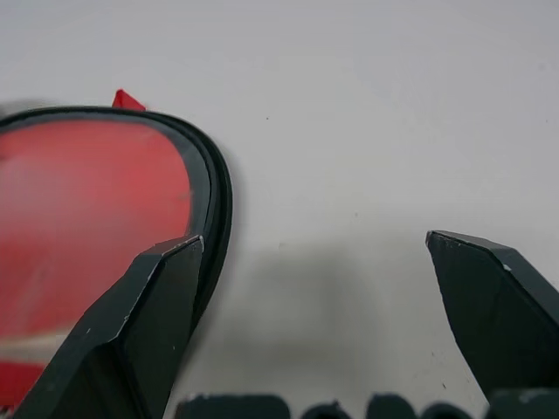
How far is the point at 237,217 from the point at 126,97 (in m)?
0.118

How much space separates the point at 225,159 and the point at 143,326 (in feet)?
0.462

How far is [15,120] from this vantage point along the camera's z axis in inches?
7.68

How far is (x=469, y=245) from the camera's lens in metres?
0.082

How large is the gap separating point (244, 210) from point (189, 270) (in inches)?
3.22

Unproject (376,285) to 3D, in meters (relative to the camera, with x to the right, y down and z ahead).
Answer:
(0.040, 0.030, 0.133)

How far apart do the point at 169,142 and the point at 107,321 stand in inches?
4.80

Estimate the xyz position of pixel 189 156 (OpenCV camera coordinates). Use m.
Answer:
(-0.040, -0.025, 0.161)

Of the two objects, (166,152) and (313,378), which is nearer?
(313,378)

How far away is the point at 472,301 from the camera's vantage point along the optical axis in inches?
3.13

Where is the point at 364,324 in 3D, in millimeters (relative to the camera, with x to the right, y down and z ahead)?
(32, 41, 123)

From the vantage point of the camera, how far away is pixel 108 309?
0.062 m

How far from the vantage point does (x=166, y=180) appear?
15.2cm

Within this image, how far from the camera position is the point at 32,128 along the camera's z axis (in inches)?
7.29

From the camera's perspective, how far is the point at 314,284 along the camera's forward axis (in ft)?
0.452

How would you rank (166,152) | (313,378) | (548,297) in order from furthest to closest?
(166,152) → (313,378) → (548,297)

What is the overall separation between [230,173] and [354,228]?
74 millimetres

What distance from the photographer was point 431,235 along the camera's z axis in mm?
101

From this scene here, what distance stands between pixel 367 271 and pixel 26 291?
0.418 feet

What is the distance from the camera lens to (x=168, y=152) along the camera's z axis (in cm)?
16.3

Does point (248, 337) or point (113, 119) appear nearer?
point (248, 337)

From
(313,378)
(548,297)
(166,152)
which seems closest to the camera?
(548,297)

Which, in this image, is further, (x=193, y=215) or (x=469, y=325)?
(x=193, y=215)
